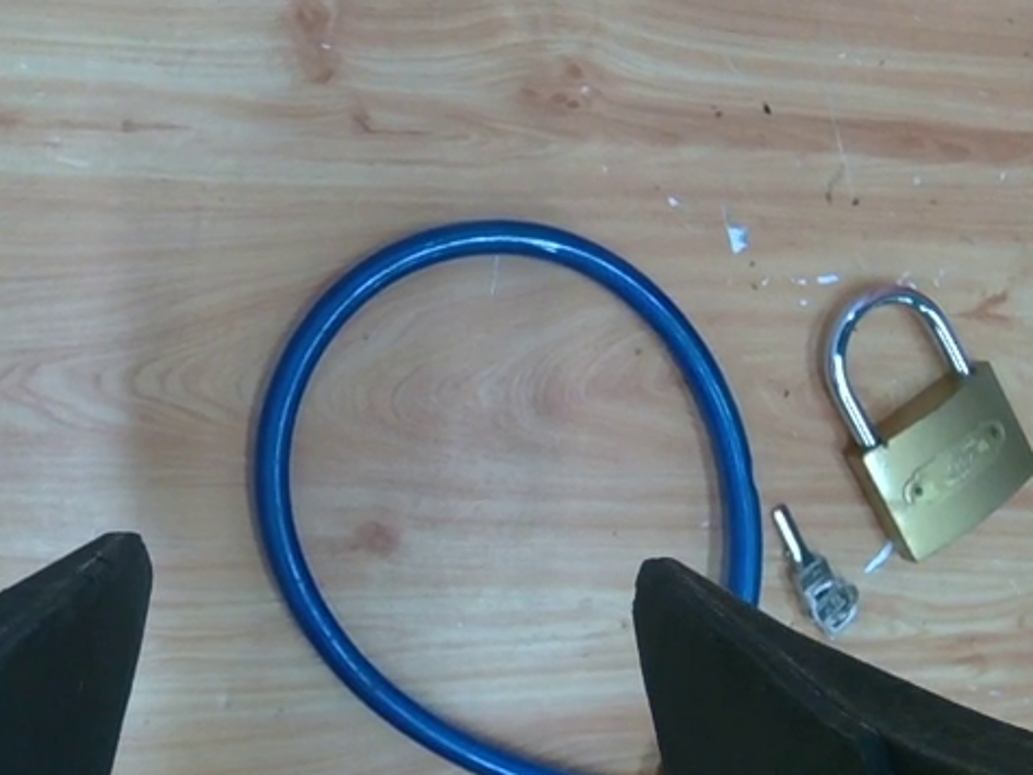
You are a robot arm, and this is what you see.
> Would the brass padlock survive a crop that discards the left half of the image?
yes
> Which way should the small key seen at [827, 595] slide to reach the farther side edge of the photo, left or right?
left
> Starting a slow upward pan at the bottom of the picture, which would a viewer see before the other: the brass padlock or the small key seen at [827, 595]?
the small key
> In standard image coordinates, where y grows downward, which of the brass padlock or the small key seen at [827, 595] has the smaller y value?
the brass padlock
